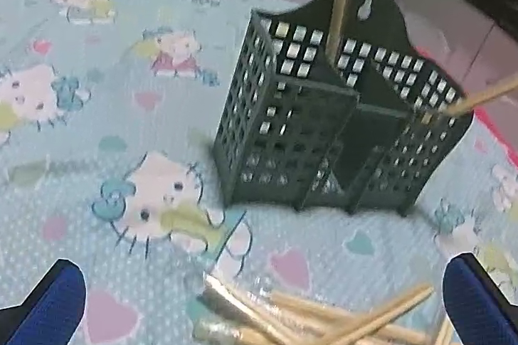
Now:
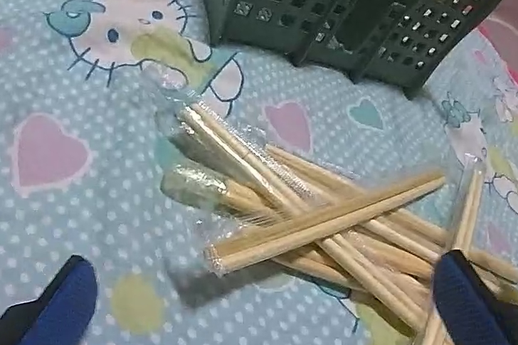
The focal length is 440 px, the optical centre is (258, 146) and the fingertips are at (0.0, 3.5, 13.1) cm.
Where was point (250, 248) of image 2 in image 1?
out of view
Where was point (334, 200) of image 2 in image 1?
[327, 330]
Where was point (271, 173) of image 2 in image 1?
[274, 319]
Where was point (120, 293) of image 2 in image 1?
out of view
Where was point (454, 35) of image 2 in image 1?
[435, 157]
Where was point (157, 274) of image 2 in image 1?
out of view
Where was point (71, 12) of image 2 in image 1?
[109, 198]
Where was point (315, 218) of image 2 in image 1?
out of view
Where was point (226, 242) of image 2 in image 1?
out of view
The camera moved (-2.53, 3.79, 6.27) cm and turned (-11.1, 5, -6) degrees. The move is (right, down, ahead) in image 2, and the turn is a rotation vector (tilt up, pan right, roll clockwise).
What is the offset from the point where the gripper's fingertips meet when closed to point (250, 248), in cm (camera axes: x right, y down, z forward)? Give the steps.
In image 1: out of view, so can't triangulate
Estimated depth ≈ 14.1 cm
Right of the camera = (x − centre x) × depth / focal length = (250 − 258) × 14.1 / 440 = -0.3 cm
Down from the camera = (y − centre y) × depth / focal length = (248 − 146) × 14.1 / 440 = 3.3 cm
Offset = (right, down, depth) − fingertips = (-0.3, 3.3, 14.1) − (0.0, 3.5, 13.1) = (-0.3, -0.2, 1.0) cm
Between the fingers? maybe
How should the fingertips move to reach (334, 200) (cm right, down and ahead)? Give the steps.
In image 1: (327, 330)
Lens distortion: noticeable, but triangulation still works here
With the camera's turn undone = (327, 330) rotated by (11.1, -5, 6) degrees = (271, 239)
Shift in x = 271 − 334 = -63 px
Pixels from centre = 271 − 258 = 13 px
Depth = (focal length × move right − pixels from centre × move ahead) / shift = (440 × (-2.53) − 13 × 6.27) / (-63) = (-1113.2 − 81.51) / (-63) = -1194.71 / (-63) = 19.0 cm
Right of the camera = (x − centre x) × depth / focal length = (334 − 258) × 19.0 / 440 = 3.3 cm
Down from the camera = (y − centre y) × depth / focal length = (200 − 146) × 19.0 / 440 = 2.3 cm
Offset = (right, down, depth) − fingertips = (3.3, 2.3, 19.0) − (0.0, 3.5, 13.1) = (3.3, -1.2, 5.9) cm
Between the fingers? no
